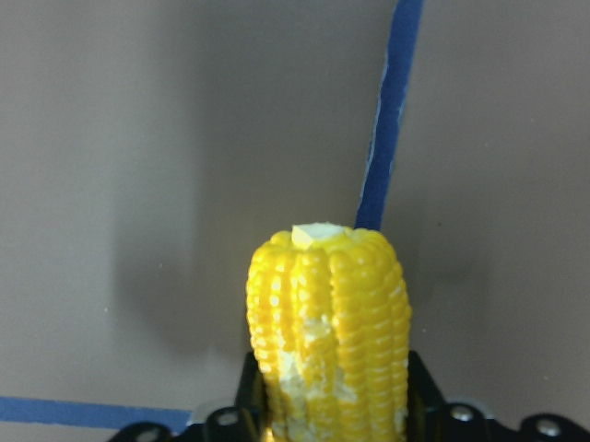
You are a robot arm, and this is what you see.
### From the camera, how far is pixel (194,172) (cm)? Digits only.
15.2

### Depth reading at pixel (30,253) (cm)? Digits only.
15.0

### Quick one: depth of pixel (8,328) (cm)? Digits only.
15.4

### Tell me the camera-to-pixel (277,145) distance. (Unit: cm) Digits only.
15.3

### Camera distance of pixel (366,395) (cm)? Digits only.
12.4

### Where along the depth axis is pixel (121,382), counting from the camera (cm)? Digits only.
16.2

